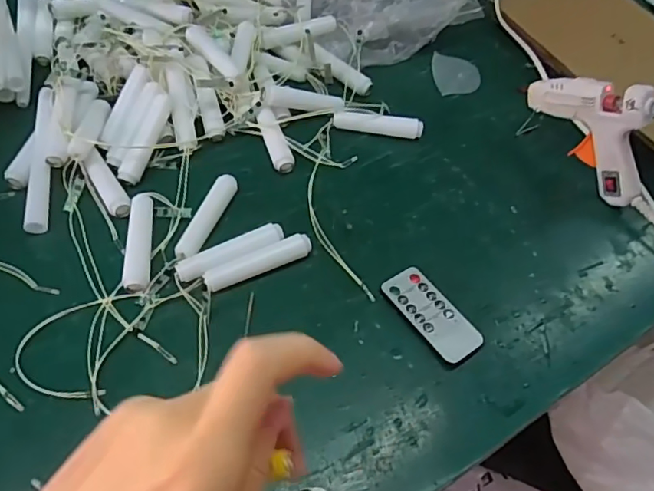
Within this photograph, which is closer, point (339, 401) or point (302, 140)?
point (339, 401)

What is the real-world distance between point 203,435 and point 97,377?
0.775 feet

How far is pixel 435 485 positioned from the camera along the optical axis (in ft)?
1.128

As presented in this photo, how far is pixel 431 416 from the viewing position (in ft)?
1.223

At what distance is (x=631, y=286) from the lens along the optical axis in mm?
459

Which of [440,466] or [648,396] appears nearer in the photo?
[440,466]

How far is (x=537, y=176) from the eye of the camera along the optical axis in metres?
0.544

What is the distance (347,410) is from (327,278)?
110 mm

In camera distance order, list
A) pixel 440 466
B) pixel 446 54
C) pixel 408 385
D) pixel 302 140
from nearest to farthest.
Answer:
1. pixel 440 466
2. pixel 408 385
3. pixel 302 140
4. pixel 446 54

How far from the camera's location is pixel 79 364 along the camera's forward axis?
1.221 feet

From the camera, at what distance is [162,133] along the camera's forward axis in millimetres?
503

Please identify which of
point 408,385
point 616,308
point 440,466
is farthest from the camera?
point 616,308

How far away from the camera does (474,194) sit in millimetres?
512

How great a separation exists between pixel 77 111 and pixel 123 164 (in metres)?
0.073

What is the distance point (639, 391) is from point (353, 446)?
1.686 feet

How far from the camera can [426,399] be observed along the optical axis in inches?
15.05

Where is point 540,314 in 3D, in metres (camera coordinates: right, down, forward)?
(0.174, 0.056, 0.437)

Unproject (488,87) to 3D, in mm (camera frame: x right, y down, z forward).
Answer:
(185, -181, 615)

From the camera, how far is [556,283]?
1.500 ft

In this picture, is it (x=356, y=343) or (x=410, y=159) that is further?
(x=410, y=159)

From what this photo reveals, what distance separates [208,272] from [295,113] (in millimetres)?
211

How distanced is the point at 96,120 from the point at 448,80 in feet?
1.257

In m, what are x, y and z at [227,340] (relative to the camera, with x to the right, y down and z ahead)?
(-0.072, 0.069, 0.388)
